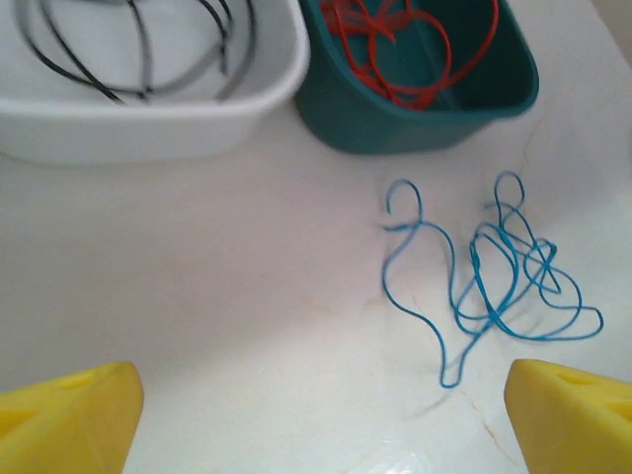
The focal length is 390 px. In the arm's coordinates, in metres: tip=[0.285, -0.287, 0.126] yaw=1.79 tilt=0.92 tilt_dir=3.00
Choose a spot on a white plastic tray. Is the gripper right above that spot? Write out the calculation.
White plastic tray: at (55, 120)
Spot straight below the gripper: (231, 389)
Error right in the image ≈ -0.081 m
Error up in the image ≈ 0.088 m
Image right, in the arm's axes = (cos(yaw), sin(yaw)) = (cos(1.79), sin(1.79)) = (-0.217, 0.976)
Image up, in the arm's axes = (-sin(yaw), cos(yaw)) = (-0.976, -0.217)
Move = error right × image right + error up × image up = -0.081 × (-0.217, 0.976) + 0.088 × (-0.976, -0.217) = (-0.068, -0.098) m
Goal = tip + move = (0.285, -0.287) + (-0.068, -0.098) = (0.217, -0.385) m
Distance to move = √((-0.068)² + (-0.098)²) = 0.119 m
Lined up (within 0.02 m)? 0.119 ≥ 0.02, so no
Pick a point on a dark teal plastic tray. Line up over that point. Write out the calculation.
Dark teal plastic tray: at (346, 114)
Spot straight below the gripper: (231, 389)
Error right in the image ≈ 0.043 m
Error up in the image ≈ 0.138 m
Image right, in the arm's axes = (cos(yaw), sin(yaw)) = (cos(1.79), sin(1.79)) = (-0.217, 0.976)
Image up, in the arm's axes = (-sin(yaw), cos(yaw)) = (-0.976, -0.217)
Move = error right × image right + error up × image up = 0.043 × (-0.217, 0.976) + 0.138 × (-0.976, -0.217) = (-0.144, 0.012) m
Goal = tip + move = (0.285, -0.287) + (-0.144, 0.012) = (0.141, -0.275) m
Distance to move = √((-0.144)² + 0.012²) = 0.144 m
Already lined up (within 0.02 m)? 0.144 ≥ 0.02, so no
